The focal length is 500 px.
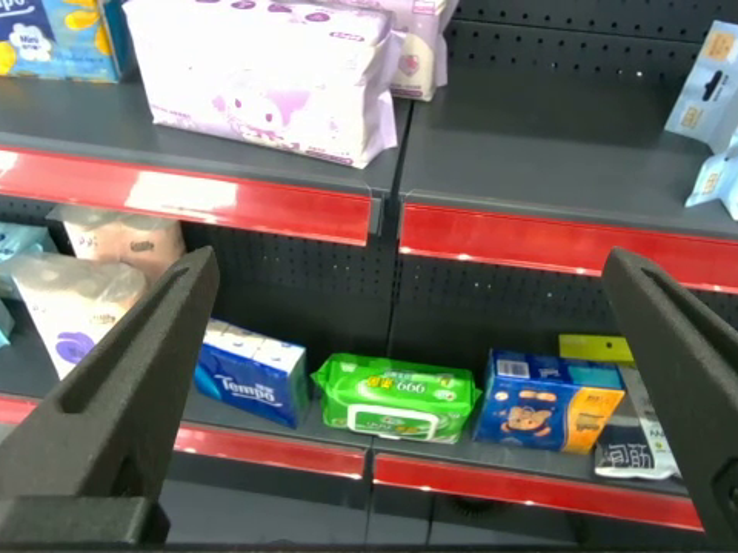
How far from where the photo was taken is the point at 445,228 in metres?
0.39

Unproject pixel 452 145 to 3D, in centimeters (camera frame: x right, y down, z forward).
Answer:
(7.6, -11.7, 45.2)

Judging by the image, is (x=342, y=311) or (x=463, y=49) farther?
(x=342, y=311)

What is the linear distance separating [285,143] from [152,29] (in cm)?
12.8

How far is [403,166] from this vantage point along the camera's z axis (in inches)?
16.55

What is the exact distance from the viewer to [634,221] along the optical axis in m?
0.37

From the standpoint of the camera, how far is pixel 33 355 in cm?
72.6

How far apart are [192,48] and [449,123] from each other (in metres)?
0.23

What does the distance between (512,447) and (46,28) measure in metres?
0.70

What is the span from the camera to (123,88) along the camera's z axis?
0.49 meters

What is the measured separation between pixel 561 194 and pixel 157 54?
33.5 cm

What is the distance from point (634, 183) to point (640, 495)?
17.30 inches

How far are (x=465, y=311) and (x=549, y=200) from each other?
440 millimetres

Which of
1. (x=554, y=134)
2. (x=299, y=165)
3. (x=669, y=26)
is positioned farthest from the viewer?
(x=669, y=26)

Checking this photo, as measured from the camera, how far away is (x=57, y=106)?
1.479ft

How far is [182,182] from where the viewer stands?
0.39 metres

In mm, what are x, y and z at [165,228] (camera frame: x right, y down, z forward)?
(-244, -57, 605)

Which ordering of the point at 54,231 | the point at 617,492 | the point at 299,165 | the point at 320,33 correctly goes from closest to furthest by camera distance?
1. the point at 320,33
2. the point at 299,165
3. the point at 617,492
4. the point at 54,231

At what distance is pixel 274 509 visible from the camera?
932 mm

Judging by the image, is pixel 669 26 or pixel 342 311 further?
pixel 342 311

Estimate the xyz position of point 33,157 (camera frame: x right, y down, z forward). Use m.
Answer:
(-0.265, -0.094, 0.400)

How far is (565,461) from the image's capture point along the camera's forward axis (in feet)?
2.15

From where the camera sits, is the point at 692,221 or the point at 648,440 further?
the point at 648,440
